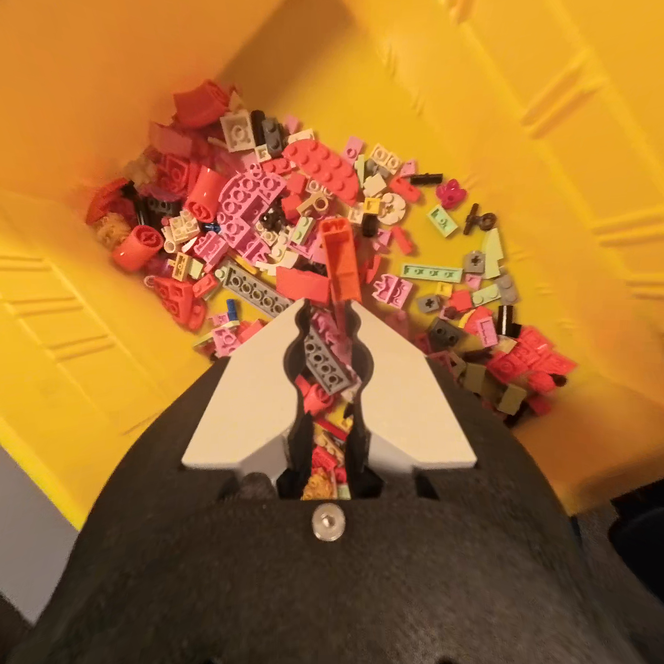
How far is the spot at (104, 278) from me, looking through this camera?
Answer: From the lens, the spot at (104, 278) is about 154 millimetres away.
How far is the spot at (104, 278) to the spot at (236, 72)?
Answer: In the real scene, the spot at (104, 278) and the spot at (236, 72) are separated by 134 millimetres, point to point.
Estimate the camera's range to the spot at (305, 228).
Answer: Measured from the camera, the spot at (305, 228) is 153 millimetres away.
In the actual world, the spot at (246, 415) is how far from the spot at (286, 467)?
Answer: The distance of the spot at (246, 415) from the spot at (286, 467) is about 17 millimetres.
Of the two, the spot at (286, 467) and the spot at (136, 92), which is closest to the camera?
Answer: In the comparison between the spot at (286, 467) and the spot at (136, 92), the closer to the camera is the spot at (286, 467).
